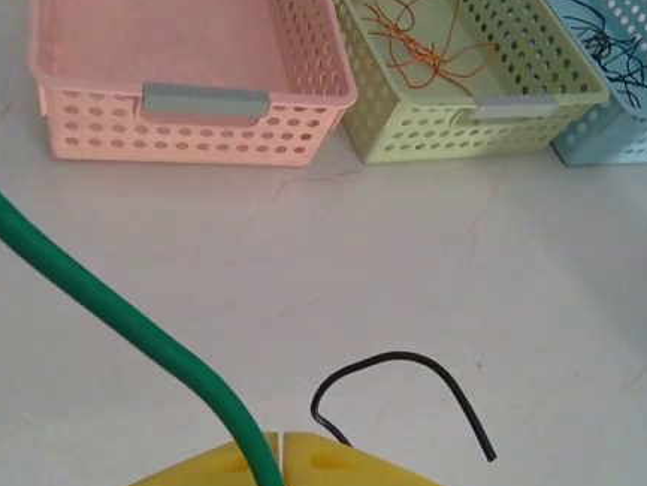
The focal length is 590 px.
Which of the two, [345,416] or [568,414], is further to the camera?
[568,414]

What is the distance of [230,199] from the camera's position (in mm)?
422

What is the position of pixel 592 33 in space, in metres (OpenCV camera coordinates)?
(0.313, -0.244, 0.711)

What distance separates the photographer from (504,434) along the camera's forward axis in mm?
394

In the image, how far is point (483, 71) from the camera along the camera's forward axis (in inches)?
23.68

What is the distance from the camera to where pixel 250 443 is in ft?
0.22

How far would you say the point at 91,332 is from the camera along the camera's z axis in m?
0.34

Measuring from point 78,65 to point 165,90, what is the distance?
14.2 centimetres

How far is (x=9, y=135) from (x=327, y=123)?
22.2 cm

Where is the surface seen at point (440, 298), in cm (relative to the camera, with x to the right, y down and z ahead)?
(8.4, 4.0, 43.6)

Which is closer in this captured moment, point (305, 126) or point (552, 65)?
point (305, 126)

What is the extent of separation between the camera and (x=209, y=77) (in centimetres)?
47.6

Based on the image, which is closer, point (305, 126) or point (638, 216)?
point (305, 126)

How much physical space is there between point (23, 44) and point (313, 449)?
0.46m

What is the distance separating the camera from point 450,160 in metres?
0.52

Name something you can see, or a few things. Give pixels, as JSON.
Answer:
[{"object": "green cable", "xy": [41, 250]}, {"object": "black cable", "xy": [399, 355]}]

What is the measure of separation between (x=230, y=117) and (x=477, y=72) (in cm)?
31.5

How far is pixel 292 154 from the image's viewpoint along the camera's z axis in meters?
0.44
